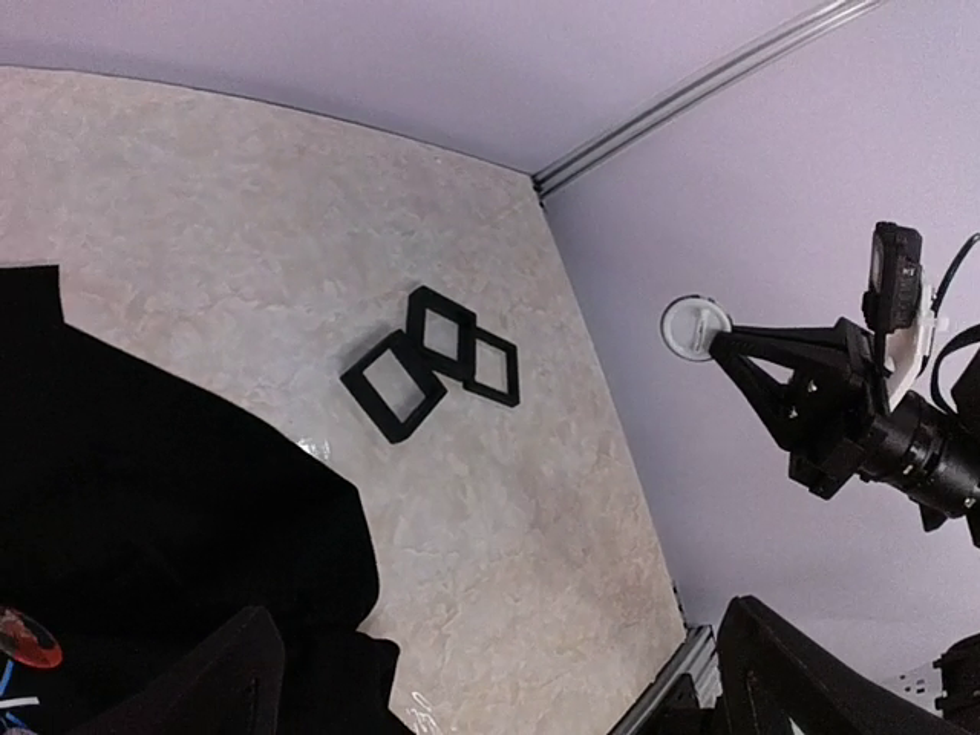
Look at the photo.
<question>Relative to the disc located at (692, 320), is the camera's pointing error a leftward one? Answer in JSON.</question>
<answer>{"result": "yes"}</answer>
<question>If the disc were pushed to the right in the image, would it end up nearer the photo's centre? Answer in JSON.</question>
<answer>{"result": "no"}</answer>
